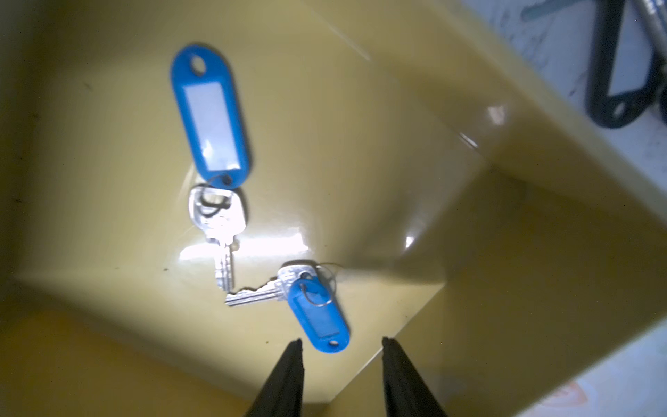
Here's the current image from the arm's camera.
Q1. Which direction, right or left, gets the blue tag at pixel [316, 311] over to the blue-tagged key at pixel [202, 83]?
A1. left

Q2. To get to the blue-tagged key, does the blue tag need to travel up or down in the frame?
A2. up

